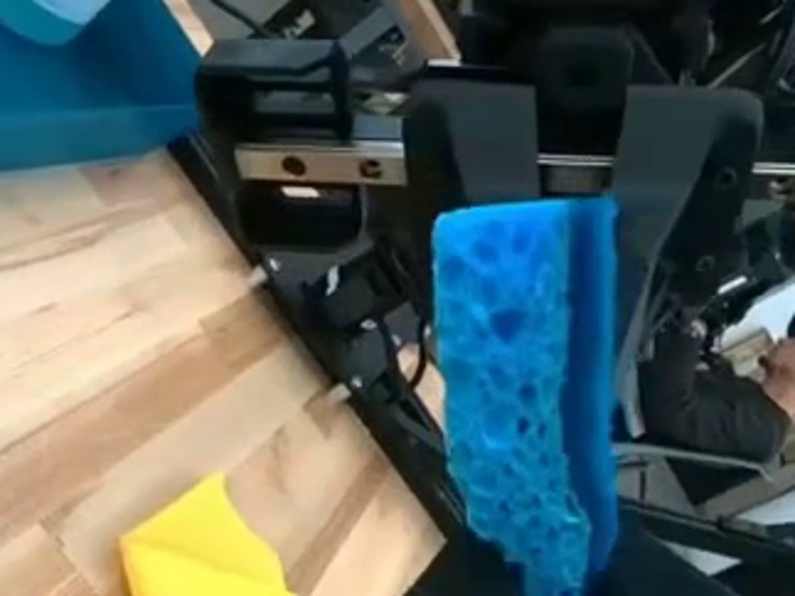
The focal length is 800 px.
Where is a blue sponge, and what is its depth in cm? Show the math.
Location: (523, 257)
Endpoints: (463, 494), (613, 493)
Apparent size = sqrt((613 - 463)**2 + (494 - 493)**2) = 150 px
Real size ~ 1.5 cm
Distance from the camera = focal length * real size / apparent size = 800 * 1.5 / 150 = 8.0 cm
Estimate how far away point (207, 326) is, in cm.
53.1
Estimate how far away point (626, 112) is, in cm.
17.2
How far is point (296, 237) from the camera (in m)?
0.22
